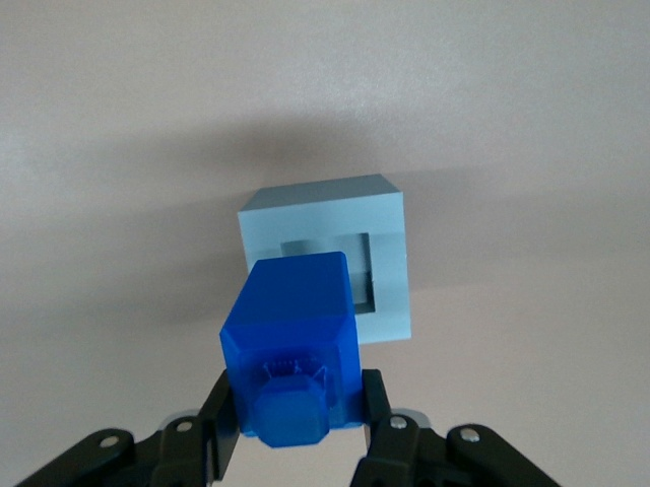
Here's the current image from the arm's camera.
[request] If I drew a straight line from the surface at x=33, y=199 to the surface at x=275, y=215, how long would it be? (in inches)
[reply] 8.0 in
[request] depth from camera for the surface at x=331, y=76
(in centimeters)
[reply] 26.6 cm
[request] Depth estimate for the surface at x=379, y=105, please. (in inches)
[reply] 10.7 in
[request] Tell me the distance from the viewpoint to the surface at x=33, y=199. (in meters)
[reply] 0.285 m
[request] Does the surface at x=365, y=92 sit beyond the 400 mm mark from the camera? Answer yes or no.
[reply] No
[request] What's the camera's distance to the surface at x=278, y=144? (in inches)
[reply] 11.0 in
